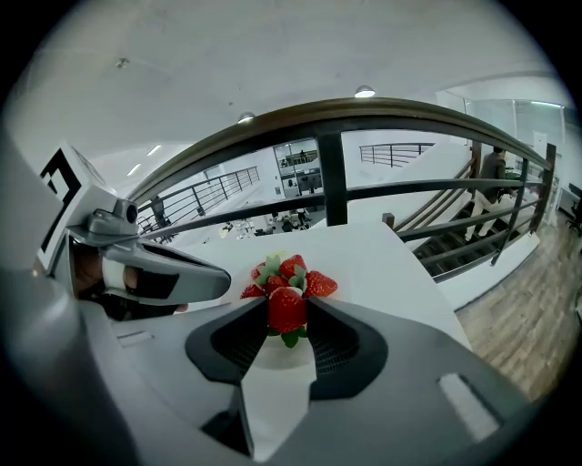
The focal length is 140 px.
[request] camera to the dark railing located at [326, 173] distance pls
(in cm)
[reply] 32.4
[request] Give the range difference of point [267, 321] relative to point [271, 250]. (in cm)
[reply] -14.2
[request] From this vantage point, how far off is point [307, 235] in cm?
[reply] 25.7
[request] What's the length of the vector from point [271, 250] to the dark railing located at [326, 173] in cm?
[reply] 23.3
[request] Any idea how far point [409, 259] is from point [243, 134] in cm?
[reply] 39.7
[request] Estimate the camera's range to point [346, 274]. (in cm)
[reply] 16.5
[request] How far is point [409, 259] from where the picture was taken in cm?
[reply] 15.1
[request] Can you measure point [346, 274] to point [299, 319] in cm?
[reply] 9.0
